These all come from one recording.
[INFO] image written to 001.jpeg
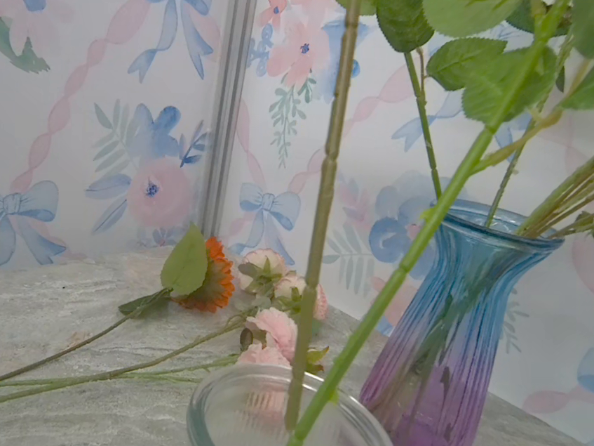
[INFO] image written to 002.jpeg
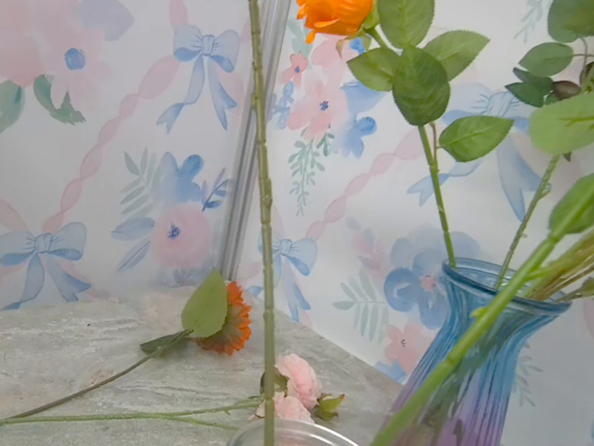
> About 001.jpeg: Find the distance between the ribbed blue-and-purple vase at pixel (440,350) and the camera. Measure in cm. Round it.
44
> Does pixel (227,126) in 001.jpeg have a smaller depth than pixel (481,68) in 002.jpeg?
no
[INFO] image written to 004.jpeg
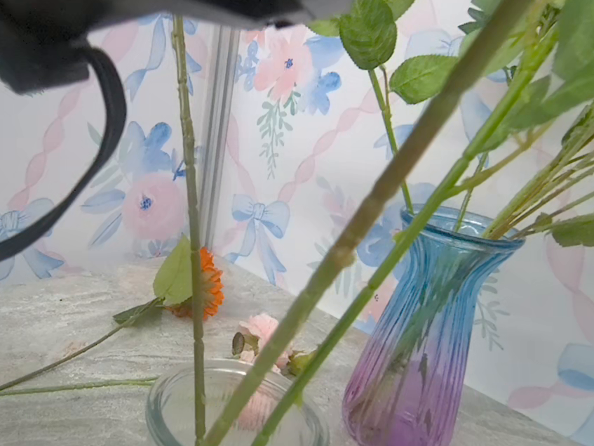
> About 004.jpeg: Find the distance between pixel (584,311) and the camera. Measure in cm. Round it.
61
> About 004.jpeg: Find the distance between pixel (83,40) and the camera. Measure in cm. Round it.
9
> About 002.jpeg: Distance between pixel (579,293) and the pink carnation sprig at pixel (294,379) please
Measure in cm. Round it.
27
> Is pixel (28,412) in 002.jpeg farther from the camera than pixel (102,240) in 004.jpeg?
no
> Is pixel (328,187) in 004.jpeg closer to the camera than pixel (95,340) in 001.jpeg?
no
